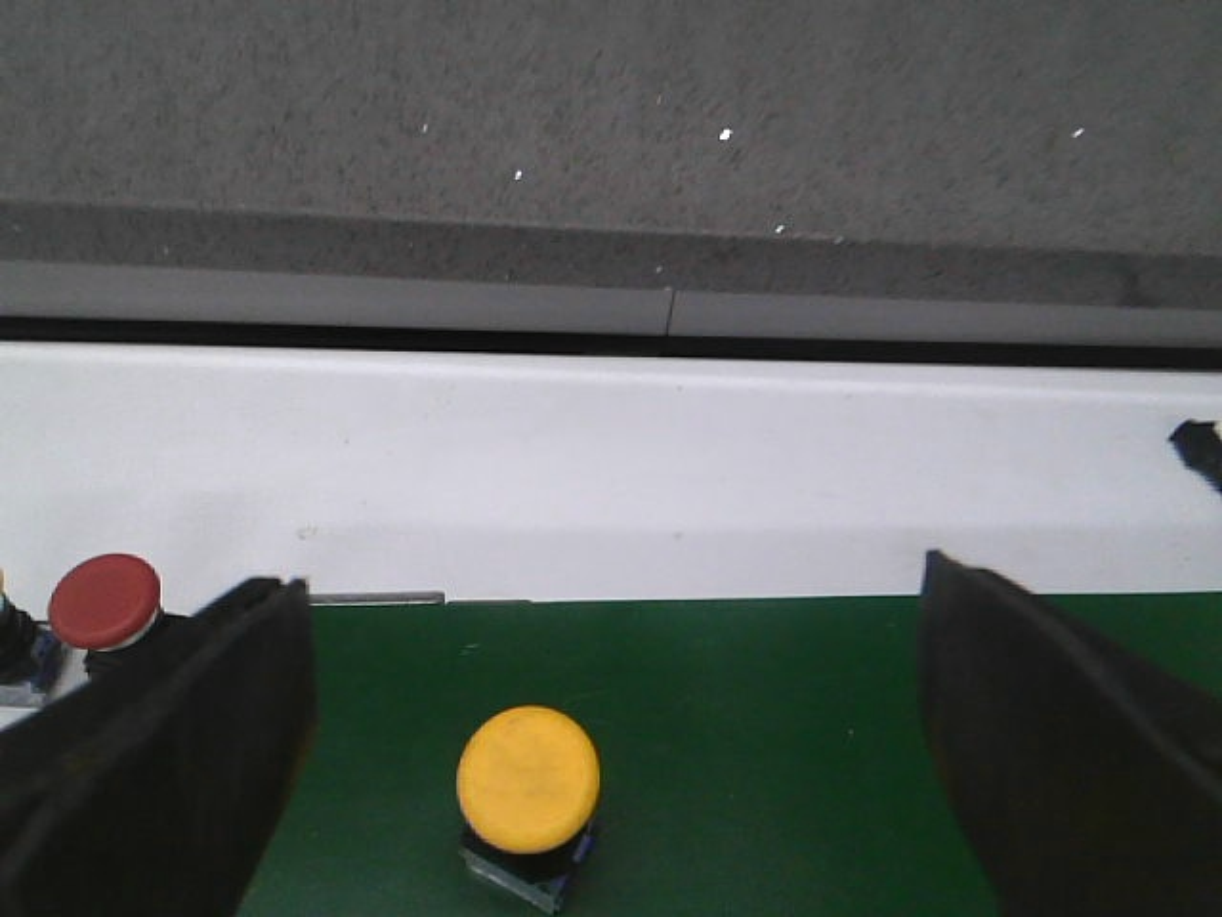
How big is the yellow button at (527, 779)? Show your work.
Physical size: about 3.9 cm
Edges: (457, 779), (598, 779)
Size in pixels = 598 - 457 = 141 px
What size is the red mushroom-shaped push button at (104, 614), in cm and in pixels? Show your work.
Physical size: about 3.5 cm
Edges: (104, 554), (104, 648)
Size in pixels = 648 - 554 = 94 px
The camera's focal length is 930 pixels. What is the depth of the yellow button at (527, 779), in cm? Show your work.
Distance = focal length * physical size / size in pixels = 930 * 3.9 / 141 = 25.7 cm
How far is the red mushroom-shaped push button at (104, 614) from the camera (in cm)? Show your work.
Distance = focal length * physical size / size in pixels = 930 * 3.5 / 94 = 34.6 cm
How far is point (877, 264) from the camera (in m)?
0.48
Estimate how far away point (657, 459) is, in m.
0.49
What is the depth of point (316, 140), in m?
0.48
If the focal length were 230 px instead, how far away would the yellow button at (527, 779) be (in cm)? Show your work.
Distance = focal length * physical size / size in pixels = 230 * 3.9 / 141 = 6.4 cm
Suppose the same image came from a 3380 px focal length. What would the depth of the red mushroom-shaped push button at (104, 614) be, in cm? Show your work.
Distance = focal length * physical size / size in pixels = 3380 * 3.5 / 94 = 125.9 cm
